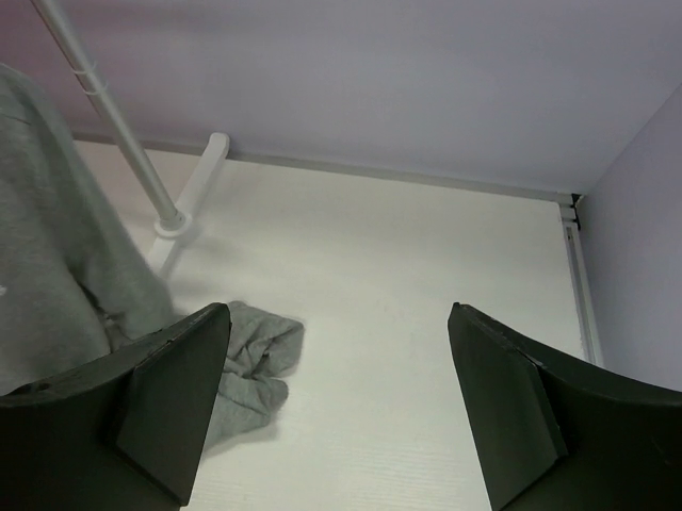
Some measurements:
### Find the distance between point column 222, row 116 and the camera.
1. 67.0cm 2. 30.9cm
1

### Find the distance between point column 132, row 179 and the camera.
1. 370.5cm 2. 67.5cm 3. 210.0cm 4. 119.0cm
2

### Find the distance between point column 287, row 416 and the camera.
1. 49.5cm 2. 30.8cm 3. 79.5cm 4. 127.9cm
1

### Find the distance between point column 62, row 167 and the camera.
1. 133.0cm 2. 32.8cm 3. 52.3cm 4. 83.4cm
2

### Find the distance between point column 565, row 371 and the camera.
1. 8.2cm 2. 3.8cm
1

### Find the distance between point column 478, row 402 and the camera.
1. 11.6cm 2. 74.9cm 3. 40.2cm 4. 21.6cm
1

